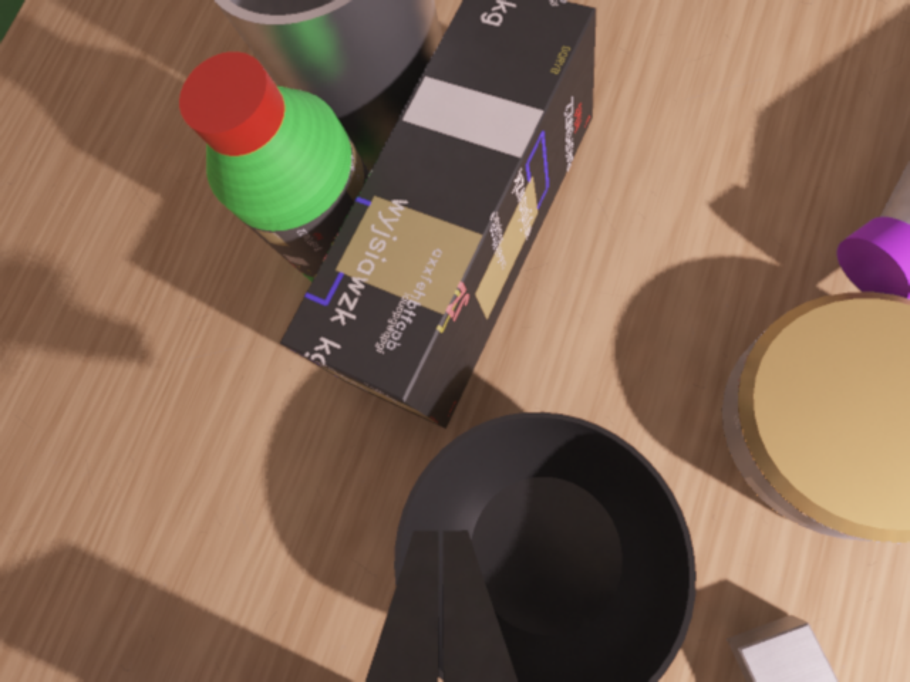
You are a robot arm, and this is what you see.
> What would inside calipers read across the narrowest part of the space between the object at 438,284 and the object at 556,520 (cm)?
1.5 centimetres.
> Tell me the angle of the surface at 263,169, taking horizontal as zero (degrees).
58 degrees.
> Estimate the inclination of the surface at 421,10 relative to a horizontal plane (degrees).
89 degrees.
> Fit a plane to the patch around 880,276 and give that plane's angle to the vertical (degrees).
0 degrees.
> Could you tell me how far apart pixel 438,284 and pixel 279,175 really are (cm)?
6.6 centimetres.
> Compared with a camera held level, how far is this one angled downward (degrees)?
71 degrees.
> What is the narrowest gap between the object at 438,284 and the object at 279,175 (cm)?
0.8 centimetres.
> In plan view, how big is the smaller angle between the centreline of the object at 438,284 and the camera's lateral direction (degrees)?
64 degrees.
